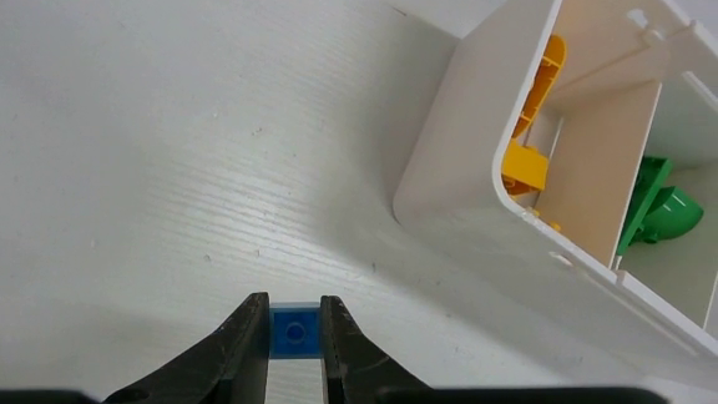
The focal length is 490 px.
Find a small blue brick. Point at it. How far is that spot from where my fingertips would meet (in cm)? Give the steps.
Where the fingertips would meet: pixel (302, 306), depth ≈ 14.9 cm
Small blue brick: pixel (292, 321), depth ≈ 15.0 cm
Ahead = object depth − fingertip depth = 15.0 − 14.9 = 0.1 cm
Right of the fingertips ≈ -0.3 cm
Down from the fingertips ≈ 0.5 cm
Straight-line distance = √(ahead² + right² + down²) = √(0.1² + (-0.3)² + 0.5²) = 0.6 cm
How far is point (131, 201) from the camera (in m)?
0.214
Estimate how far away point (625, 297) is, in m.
0.216
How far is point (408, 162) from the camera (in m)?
0.275
